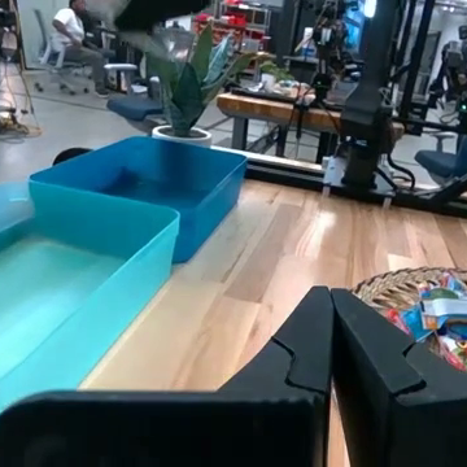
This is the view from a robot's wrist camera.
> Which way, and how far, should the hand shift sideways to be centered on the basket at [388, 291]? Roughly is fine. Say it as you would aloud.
Nine centimetres to the right.
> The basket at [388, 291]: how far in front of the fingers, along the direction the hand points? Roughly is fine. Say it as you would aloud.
Thirty-one centimetres.
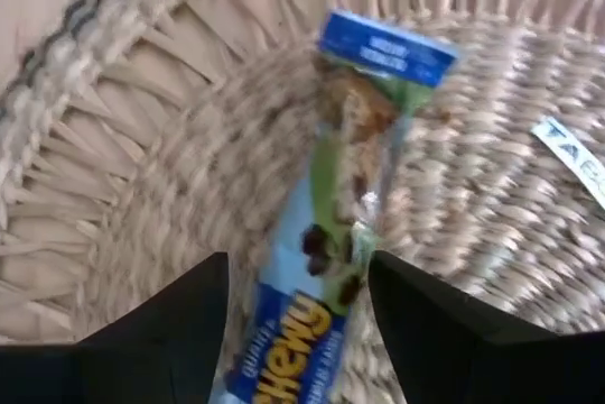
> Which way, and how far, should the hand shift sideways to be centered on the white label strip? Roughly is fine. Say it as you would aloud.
Nine centimetres to the right.
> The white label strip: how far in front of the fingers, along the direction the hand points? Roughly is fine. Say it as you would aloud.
Three centimetres.
